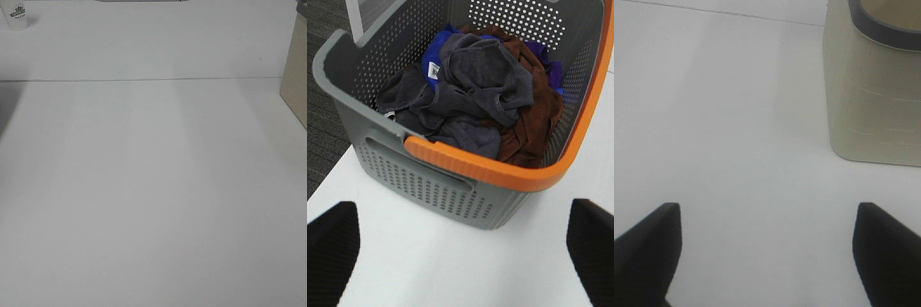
[INFO] the dark charcoal towel at (474, 86) camera distance (metres): 0.436
[INFO] proximity winner the grey perforated basket at (445, 188) vs the surface at (535, 193): grey perforated basket at (445, 188)
[INFO] depth to the surface at (449, 251) (metres): 0.413
[INFO] range to the surface at (413, 118) (metres): 0.437
